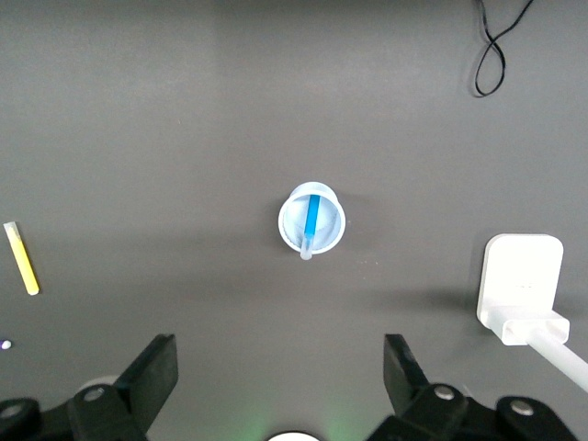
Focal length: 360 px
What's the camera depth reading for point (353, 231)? 0.582 meters
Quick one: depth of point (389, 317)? 0.620 meters
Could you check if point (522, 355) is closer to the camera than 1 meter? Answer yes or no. yes
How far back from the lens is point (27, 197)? 0.587 meters
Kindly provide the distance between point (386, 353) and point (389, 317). 0.506 meters
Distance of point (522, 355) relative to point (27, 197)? 0.900 meters
